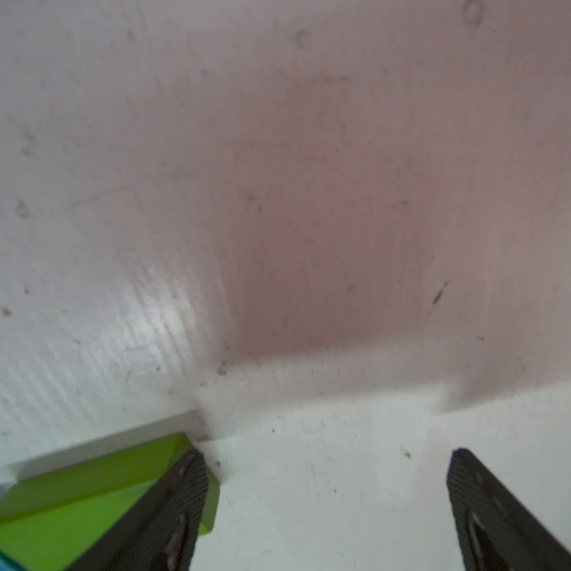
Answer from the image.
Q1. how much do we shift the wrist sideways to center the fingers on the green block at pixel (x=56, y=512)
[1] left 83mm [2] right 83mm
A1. 1

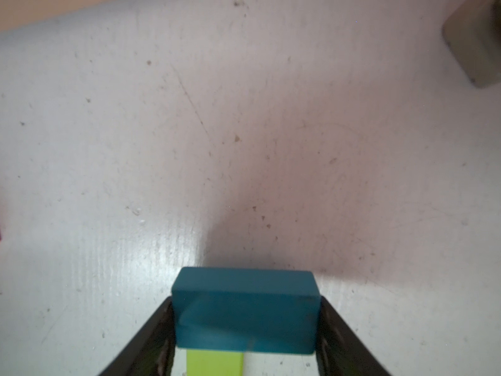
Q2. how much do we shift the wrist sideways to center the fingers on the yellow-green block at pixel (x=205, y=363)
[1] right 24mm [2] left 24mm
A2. 2

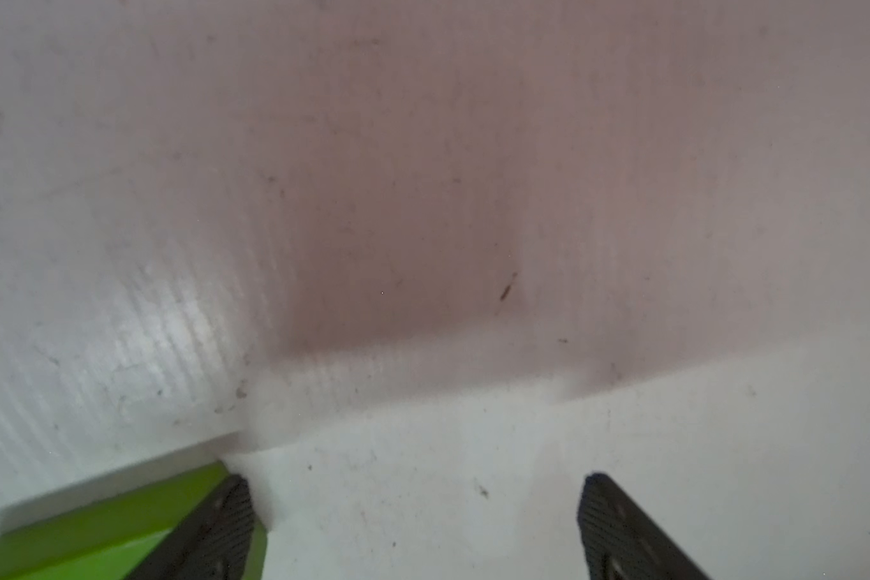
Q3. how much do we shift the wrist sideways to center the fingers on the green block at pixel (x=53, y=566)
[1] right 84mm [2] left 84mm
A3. 2

